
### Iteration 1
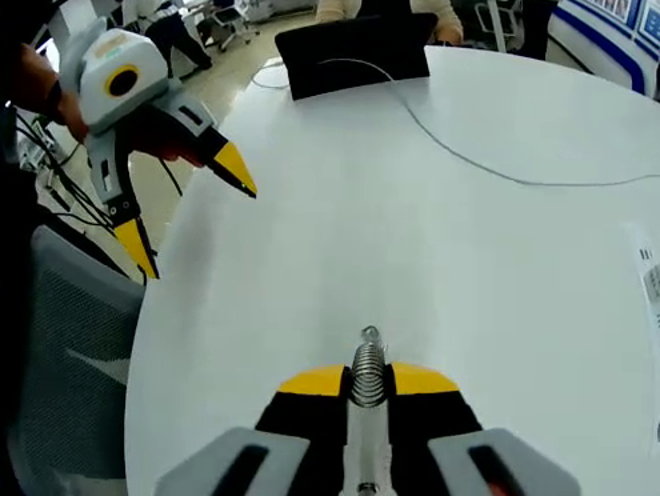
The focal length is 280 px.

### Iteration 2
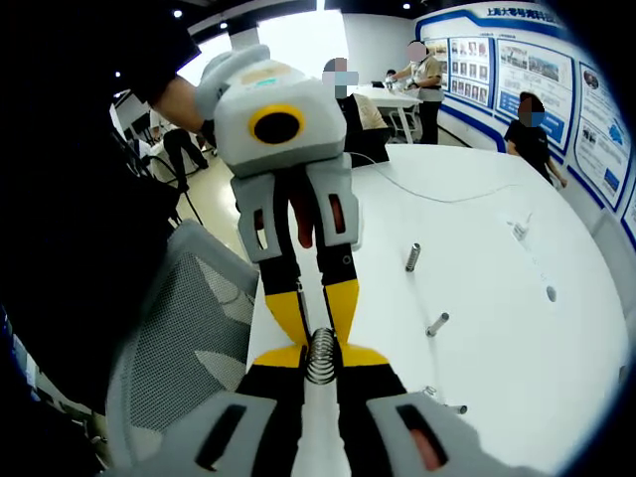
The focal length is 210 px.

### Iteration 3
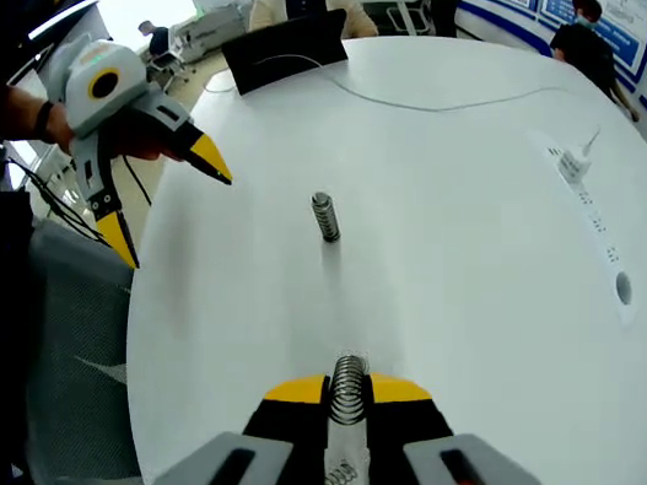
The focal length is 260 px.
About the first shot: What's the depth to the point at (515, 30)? It's roughly 1.237 metres from the lens.
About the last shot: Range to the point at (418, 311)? Looks like 0.191 metres.
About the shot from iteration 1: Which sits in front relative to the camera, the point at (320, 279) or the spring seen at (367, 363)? The spring seen at (367, 363), it seems.
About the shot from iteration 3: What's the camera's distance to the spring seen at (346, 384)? I'd estimate 0.103 metres.
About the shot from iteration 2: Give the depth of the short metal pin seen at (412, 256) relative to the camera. Somewhere near 0.306 metres.
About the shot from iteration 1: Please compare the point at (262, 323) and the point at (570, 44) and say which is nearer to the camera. The point at (262, 323) is the nearer one.
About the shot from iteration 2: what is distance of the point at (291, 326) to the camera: 0.123 metres or so.
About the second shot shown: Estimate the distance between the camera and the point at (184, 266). Somewhere near 0.264 metres.
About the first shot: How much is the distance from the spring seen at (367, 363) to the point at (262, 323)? Close to 0.144 metres.
